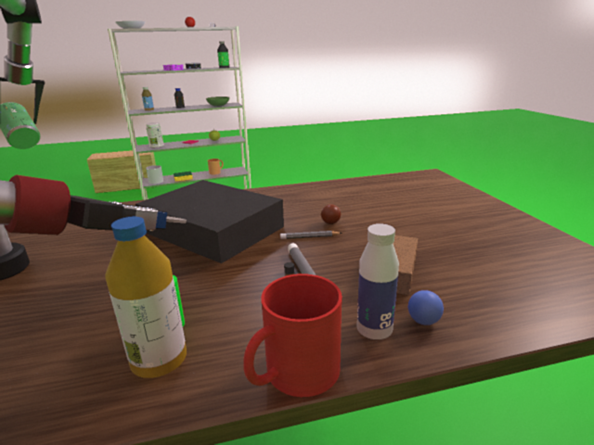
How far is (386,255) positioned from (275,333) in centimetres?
15.1

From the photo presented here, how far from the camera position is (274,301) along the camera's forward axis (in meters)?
0.43

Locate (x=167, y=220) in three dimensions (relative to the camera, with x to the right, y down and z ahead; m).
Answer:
(-0.184, -0.003, 0.555)

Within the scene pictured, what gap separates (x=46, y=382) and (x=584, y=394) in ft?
4.51

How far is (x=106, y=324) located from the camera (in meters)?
0.52

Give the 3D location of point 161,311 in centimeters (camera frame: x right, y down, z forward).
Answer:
(-14.1, 9.3, 40.6)

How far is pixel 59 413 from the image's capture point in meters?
0.39

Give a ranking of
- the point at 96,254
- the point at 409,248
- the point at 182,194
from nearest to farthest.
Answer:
1. the point at 409,248
2. the point at 96,254
3. the point at 182,194

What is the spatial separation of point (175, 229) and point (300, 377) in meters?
0.40

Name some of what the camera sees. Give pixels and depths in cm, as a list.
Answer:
- can (18,126): 96.6 cm
- bottle (378,284): 44.3 cm
- pencil (308,235): 72.4 cm

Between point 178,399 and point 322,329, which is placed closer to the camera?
point 322,329

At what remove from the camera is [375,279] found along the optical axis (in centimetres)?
44.2

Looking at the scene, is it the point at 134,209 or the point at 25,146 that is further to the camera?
the point at 25,146

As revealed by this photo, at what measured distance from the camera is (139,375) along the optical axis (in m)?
0.43

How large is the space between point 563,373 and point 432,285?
985mm

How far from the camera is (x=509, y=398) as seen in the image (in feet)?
3.76

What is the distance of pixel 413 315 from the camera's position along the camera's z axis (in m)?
0.49

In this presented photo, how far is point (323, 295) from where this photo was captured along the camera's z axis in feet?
1.42
